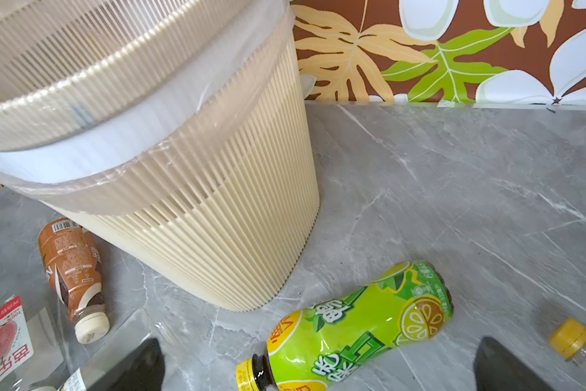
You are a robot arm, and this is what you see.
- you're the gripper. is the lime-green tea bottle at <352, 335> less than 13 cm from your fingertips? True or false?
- False.
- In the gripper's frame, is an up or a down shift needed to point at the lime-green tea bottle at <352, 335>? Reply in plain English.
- To aim directly at the lime-green tea bottle at <352, 335>, the end effector must shift, in its own frame, down.
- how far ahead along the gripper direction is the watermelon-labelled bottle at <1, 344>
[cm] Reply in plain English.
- I'd say 16.7 cm.
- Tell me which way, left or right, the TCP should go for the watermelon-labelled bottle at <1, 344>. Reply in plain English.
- Left, judging by the image.
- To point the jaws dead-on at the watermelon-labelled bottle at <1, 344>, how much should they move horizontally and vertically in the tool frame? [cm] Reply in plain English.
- It's 35.4 cm to the left and 22.1 cm down.
